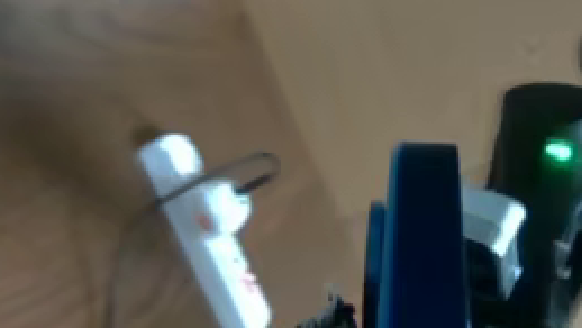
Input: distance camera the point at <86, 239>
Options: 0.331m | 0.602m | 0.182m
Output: 0.602m
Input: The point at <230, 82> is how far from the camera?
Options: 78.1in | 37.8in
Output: 37.8in
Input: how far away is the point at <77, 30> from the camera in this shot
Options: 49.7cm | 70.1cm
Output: 70.1cm
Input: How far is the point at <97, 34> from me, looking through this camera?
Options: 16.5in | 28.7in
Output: 28.7in
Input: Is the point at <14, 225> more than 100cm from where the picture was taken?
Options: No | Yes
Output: No
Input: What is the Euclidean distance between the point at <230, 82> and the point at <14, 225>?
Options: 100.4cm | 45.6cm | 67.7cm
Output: 45.6cm
